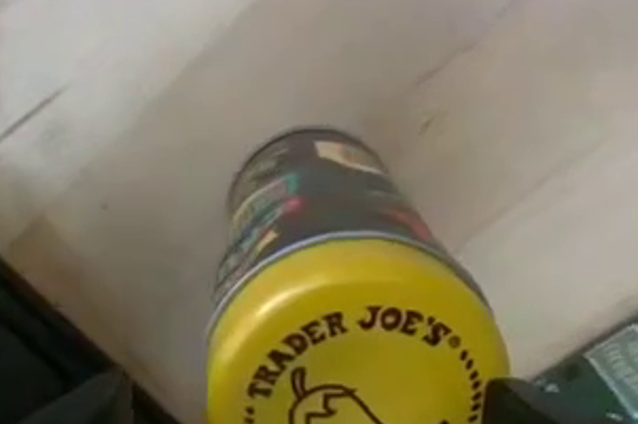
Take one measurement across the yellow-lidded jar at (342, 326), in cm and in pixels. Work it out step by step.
True span ≈ 4.9 cm
Endpoints: (215, 309), (505, 350)
Apparent span = √((505 − 215)² + (350 − 309)²) = 293 px
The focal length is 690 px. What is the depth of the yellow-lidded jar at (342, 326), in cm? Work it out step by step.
Depth = focal length × true span ÷ apparent span = 690 × 4.9 ÷ 293 = 11.5 cm
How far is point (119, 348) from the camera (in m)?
0.228
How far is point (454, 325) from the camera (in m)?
0.110
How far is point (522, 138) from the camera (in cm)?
19.4
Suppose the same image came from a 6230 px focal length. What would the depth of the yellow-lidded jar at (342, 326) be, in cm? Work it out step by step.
Depth = focal length × true span ÷ apparent span = 6230 × 4.9 ÷ 293 = 104.2 cm
